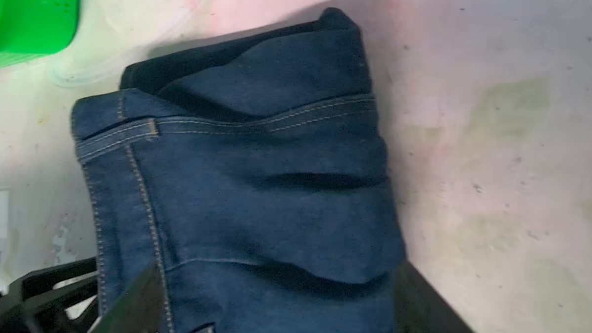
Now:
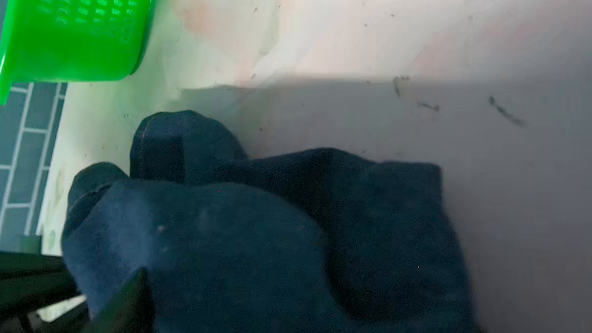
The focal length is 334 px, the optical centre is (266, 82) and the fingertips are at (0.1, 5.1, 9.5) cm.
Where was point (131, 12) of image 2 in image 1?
out of view
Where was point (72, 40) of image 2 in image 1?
[31, 9]
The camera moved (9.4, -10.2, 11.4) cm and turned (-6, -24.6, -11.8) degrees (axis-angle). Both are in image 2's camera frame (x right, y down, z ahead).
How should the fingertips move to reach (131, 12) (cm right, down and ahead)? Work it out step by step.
Match in image 1: out of view, so can't triangulate
Estimated depth ≈ 28.7 cm
Right of the camera ≈ -11.6 cm
Down from the camera ≈ -5.7 cm
Offset = (right, down, depth) − fingertips = (-11.6, -5.7, 28.7) − (0.1, 5.1, 9.5) = (-11.7, -10.8, 19.2) cm
Between the fingers? no
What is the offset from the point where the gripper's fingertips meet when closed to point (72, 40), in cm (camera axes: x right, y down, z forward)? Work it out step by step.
Match in image 1: (31, 9)
Lens distortion: small
Corrected for the turn = (31, 9) rotated by (6, 24.6, 11.8) degrees = (219, -41)
Disparity in x = 219 − 72 = 147 px
Pixels from centre = 219 − 266 = -47 px
Depth = (focal length × move right − pixels from centre × move ahead) / disparity = (334 × 9.4 − (-47) × 11.4) / 147 = (3139.6 − (-535.8)) / 147 = 3675.4 / 147 = 25.0 cm
Right of the camera ≈ -14.6 cm
Down from the camera ≈ -2.9 cm
Offset = (right, down, depth) − fingertips = (-14.6, -2.9, 25.0) − (0.1, 5.1, 9.5) = (-14.7, -8.0, 15.5) cm
Between the fingers? no
